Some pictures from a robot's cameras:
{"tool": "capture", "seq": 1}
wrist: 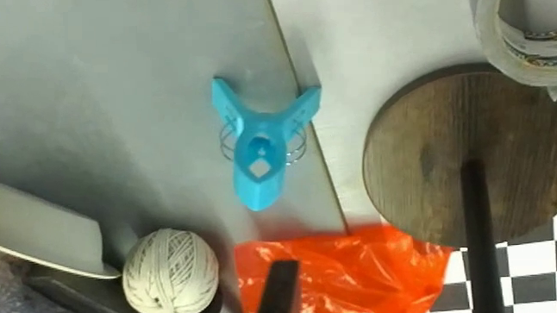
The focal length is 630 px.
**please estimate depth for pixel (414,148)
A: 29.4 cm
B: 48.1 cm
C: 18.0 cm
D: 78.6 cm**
B

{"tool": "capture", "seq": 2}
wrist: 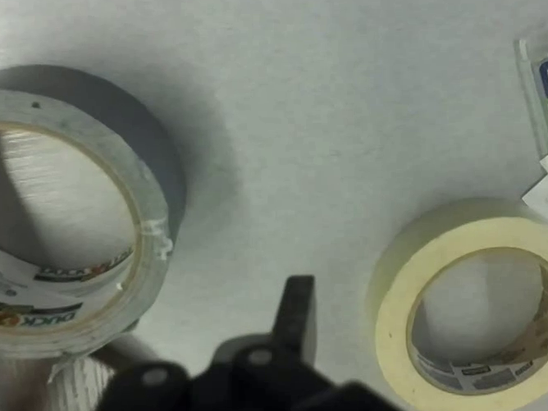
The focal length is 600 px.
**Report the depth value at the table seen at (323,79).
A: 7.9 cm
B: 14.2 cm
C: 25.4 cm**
C

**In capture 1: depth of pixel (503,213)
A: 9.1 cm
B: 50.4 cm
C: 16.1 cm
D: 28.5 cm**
B

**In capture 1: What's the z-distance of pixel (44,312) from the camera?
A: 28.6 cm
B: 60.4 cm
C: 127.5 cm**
B

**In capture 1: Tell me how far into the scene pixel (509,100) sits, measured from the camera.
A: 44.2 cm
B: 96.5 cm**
A

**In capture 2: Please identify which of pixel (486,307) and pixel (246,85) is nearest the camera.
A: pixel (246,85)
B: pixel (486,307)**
A

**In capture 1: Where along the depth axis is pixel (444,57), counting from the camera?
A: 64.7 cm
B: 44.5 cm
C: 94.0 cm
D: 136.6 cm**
B

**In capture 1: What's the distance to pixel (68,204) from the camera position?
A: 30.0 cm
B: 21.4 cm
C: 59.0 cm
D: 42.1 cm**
C

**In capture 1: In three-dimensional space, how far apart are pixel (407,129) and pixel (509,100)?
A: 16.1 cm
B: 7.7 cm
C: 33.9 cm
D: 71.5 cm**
B

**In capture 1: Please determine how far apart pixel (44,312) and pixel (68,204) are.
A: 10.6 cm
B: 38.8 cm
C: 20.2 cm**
A

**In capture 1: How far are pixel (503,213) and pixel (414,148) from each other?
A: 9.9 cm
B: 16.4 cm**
A

